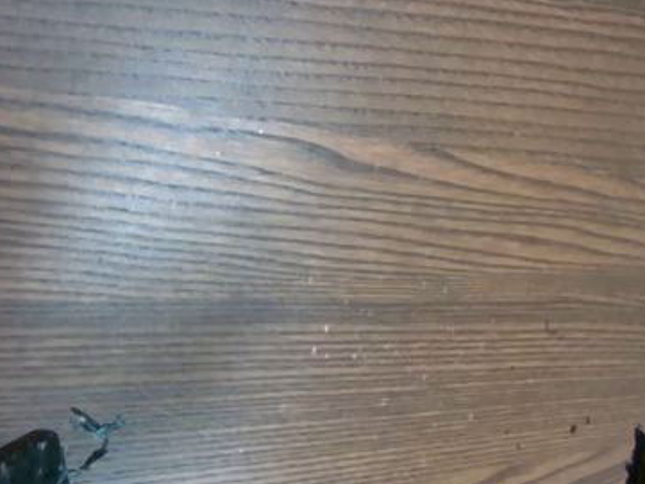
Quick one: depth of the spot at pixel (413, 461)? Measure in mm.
About 279 millimetres from the camera.

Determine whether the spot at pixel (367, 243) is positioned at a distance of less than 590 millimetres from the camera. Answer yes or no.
Yes.

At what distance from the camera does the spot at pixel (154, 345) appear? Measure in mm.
Around 224 millimetres.

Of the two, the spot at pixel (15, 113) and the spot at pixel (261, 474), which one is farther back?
The spot at pixel (261, 474), by depth.

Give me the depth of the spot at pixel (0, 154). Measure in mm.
200 millimetres, roughly.

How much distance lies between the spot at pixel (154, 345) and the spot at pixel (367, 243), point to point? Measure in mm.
Around 99 millimetres, point to point.

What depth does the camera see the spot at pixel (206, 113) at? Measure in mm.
227 millimetres or so.

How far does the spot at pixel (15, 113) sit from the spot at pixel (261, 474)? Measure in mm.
Estimated: 168 millimetres.

